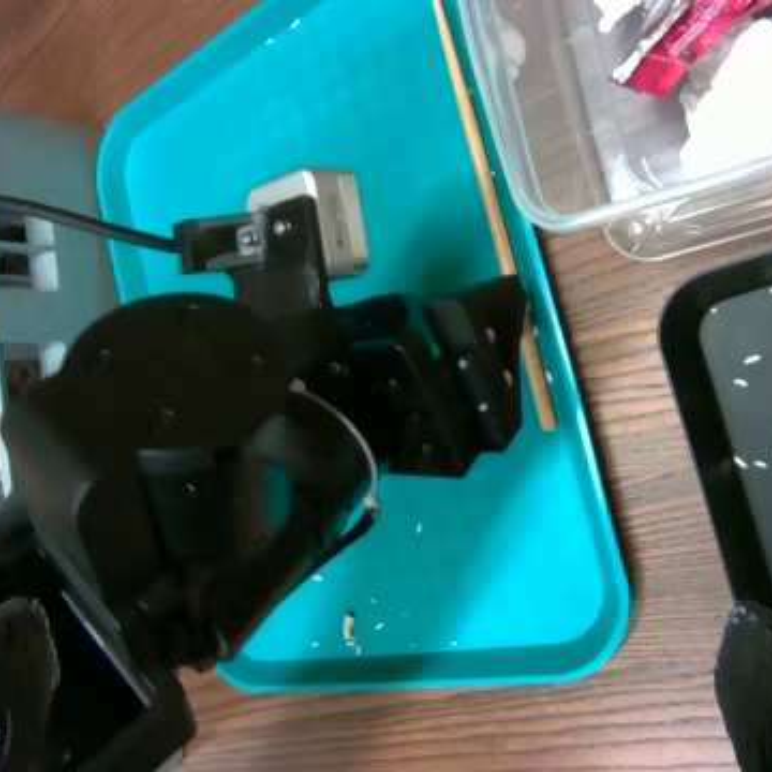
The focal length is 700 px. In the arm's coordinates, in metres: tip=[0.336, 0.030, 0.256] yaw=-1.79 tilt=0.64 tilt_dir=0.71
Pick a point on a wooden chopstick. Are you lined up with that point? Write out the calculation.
Wooden chopstick: at (490, 202)
Spot straight below the gripper: (679, 430)
Gap right in the image ≈ -0.094 m
Gap up in the image ≈ 0.112 m
Image right, in the arm's axes = (cos(yaw), sin(yaw)) = (cos(-1.79), sin(-1.79)) = (-0.217, -0.976)
Image up, in the arm's axes = (-sin(yaw), cos(yaw)) = (0.976, -0.217)
Move = gap right × image right + gap up × image up = -0.094 × (-0.217, -0.976) + 0.112 × (0.976, -0.217) = (0.130, 0.067) m
New position = tip + move = (0.336, 0.030) + (0.130, 0.067) = (0.466, 0.097) m
Distance to move = √(0.130² + 0.067²) = 0.146 m
Lined up (within 0.02 m)? 0.146 ≥ 0.02, so no
